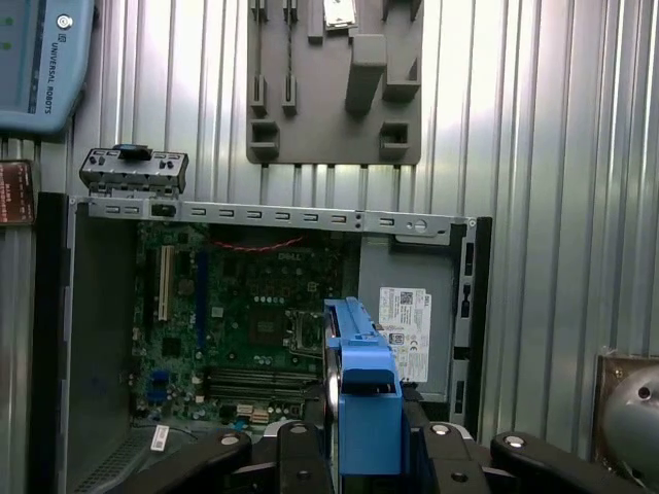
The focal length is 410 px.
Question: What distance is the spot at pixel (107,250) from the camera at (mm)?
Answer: About 397 millimeters.

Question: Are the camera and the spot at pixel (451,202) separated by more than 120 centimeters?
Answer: No.

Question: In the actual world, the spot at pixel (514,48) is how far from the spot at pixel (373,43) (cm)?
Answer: About 24.5 centimeters.

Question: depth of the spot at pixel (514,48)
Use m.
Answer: About 0.487 meters.

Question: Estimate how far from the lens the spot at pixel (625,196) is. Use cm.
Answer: About 49.1 centimeters.

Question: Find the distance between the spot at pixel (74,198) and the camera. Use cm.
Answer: About 32.4 centimeters.

